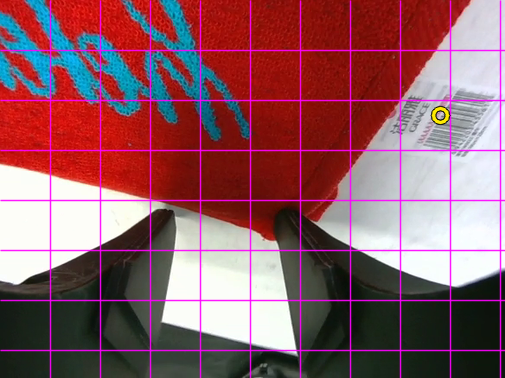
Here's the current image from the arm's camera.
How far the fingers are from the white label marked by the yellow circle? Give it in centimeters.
9.1 cm.
